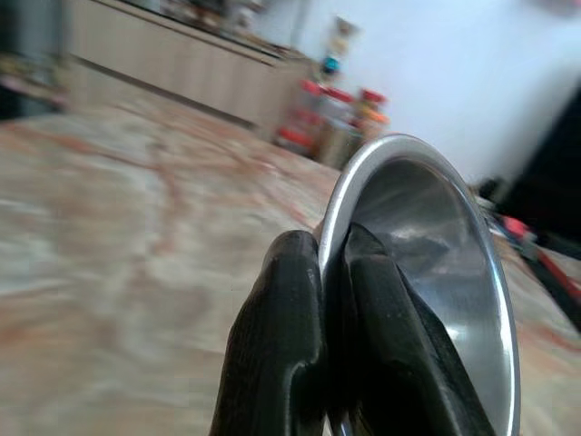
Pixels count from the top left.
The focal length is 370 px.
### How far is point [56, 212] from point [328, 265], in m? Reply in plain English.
The segment joining point [56, 212] and point [328, 265] has a length of 0.401 metres.

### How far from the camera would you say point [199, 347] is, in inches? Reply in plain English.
Point [199, 347] is at a depth of 11.7 inches.

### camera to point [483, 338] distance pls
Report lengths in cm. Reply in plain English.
The estimated depth of point [483, 338] from the camera is 16.5 centimetres.

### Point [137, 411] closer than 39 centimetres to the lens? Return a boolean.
true

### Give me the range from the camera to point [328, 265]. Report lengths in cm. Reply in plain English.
The distance from the camera to point [328, 265] is 8.2 centimetres.

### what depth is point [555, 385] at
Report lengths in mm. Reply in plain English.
The camera sees point [555, 385] at a depth of 410 millimetres.

